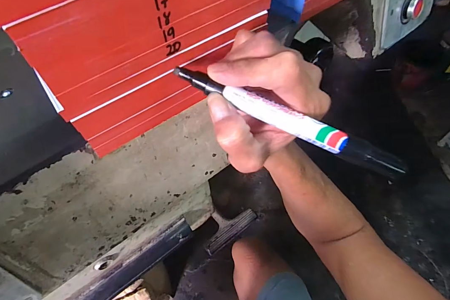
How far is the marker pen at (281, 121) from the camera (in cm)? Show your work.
Opposite edges: (174, 72), (406, 172)
Actual size across the line of sight ≈ 16.5 cm
Apparent size = √((406 − 174)² + (172 − 72)²) = 253 px
Focal length ≈ 260 px
Distance from the camera = focal length × actual size ÷ apparent size = 260 × 16.5 ÷ 253 = 17.0 cm
